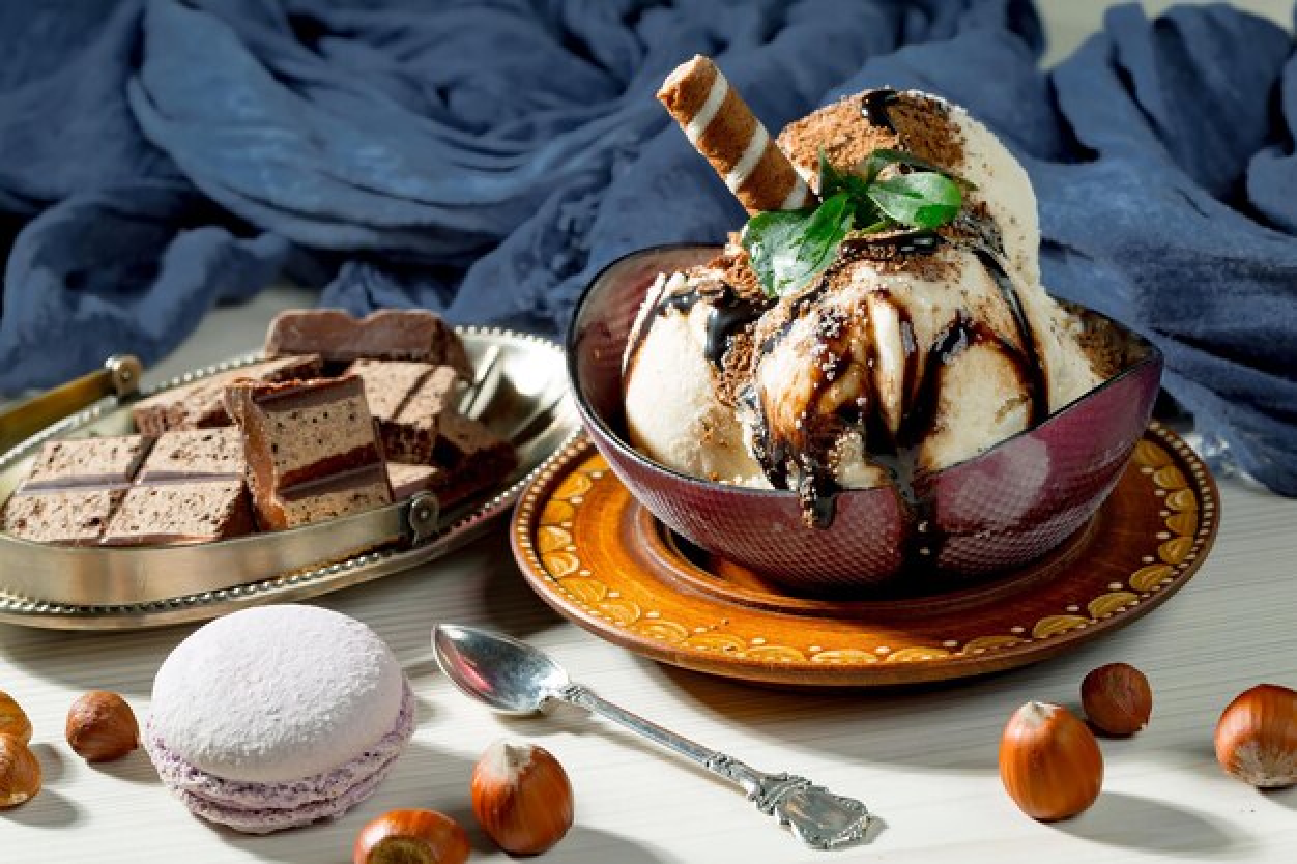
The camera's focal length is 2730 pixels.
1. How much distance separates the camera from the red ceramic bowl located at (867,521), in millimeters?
Maybe 571 millimeters.
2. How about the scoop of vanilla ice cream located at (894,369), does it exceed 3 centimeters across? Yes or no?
Yes
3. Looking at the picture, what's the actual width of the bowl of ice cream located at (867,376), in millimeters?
About 124 millimeters.
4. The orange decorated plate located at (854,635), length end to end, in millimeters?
That's around 146 millimeters.
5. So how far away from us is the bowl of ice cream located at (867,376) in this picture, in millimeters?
About 565 millimeters from the camera.
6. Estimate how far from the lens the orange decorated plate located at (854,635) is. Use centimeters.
The orange decorated plate located at (854,635) sits about 57.8 centimeters away.
